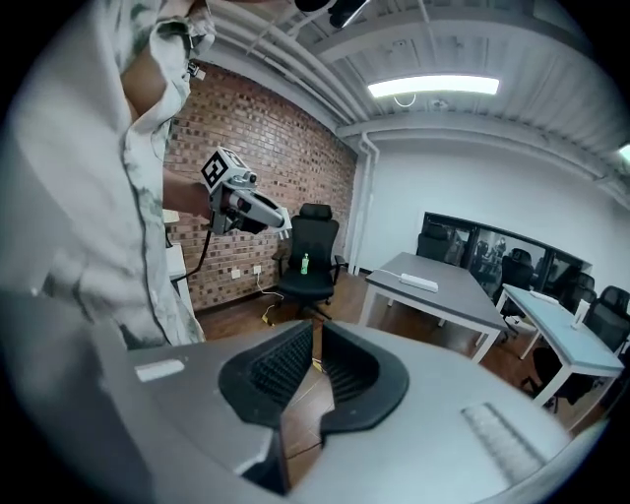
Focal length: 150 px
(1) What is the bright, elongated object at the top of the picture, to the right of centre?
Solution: A ceiling light
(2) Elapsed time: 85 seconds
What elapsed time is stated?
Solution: The stated elapsed time is 85 seconds.
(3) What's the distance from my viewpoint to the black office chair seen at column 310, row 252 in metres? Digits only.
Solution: 1.43
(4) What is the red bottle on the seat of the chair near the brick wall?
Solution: The bottle on that chair is green, not red.
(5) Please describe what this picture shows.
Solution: A fisheye view shows an office room with desks, black chairs and a brick wall, with a person in a light patterned shirt holding a gripper device on the left and black gripper jaws in the foreground.
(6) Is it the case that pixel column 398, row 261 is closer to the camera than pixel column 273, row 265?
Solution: Yes
